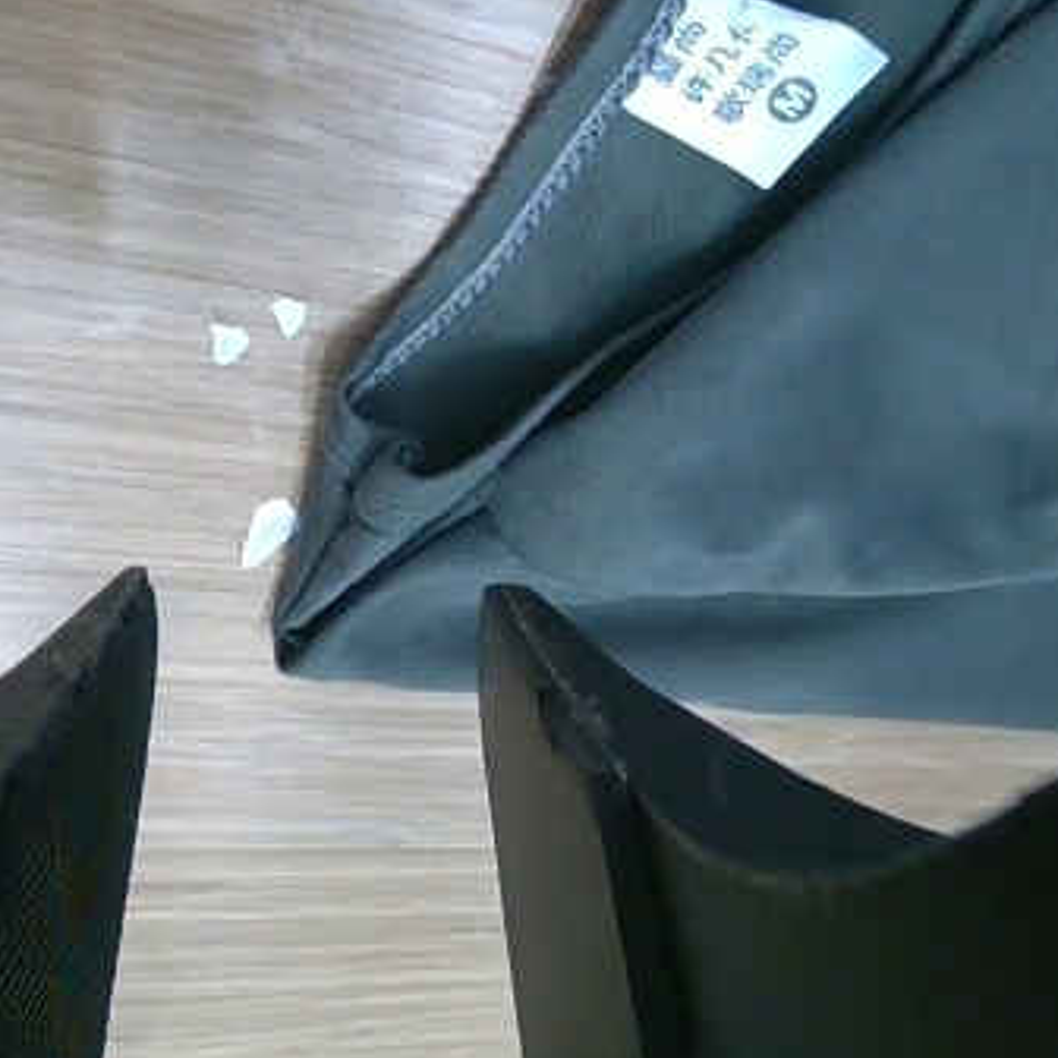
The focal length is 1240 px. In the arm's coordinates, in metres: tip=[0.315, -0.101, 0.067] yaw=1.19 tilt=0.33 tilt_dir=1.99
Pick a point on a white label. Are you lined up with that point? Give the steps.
White label: pixel (750, 77)
Where the gripper would land: (242, 347)
Offset right in the image ~ 0.074 m
Offset up in the image ~ 0.041 m
Image right, in the arm's axes = (cos(yaw), sin(yaw)) = (cos(1.19), sin(1.19)) = (0.372, 0.928)
Image up, in the arm's axes = (-sin(yaw), cos(yaw)) = (-0.928, 0.372)
Move = offset right * image right + offset up * image up = 0.074 * (0.372, 0.928) + 0.041 * (-0.928, 0.372) = (-0.011, 0.084) m
Target = tip + move = (0.315, -0.101) + (-0.011, 0.084) = (0.304, -0.017) m
Distance to move = sqrt((-0.011)**2 + 0.084**2) = 0.085 m
Lined up (within 0.02 m)? 0.085 >= 0.02, so no
